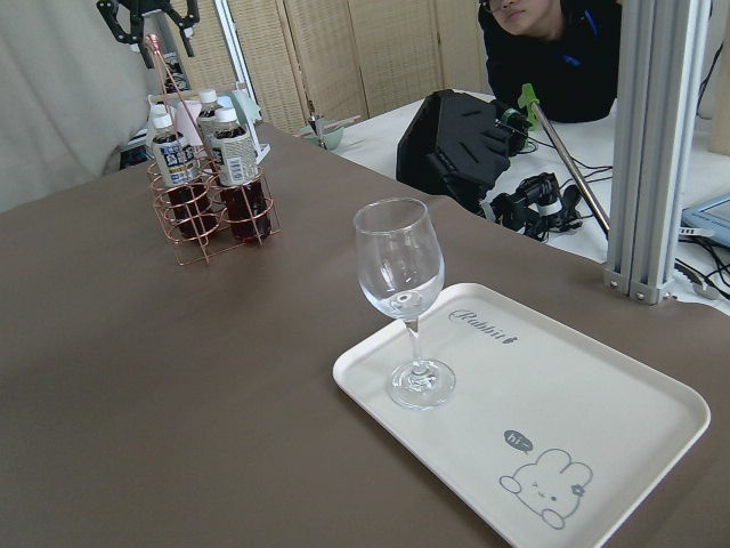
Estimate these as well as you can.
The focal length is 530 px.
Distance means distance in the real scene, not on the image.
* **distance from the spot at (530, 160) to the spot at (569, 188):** 0.23 m
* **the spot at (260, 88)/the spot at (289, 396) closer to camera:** the spot at (289, 396)
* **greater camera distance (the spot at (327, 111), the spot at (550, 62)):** the spot at (327, 111)
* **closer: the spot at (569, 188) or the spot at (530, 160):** the spot at (569, 188)
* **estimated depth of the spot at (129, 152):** 1.95 m
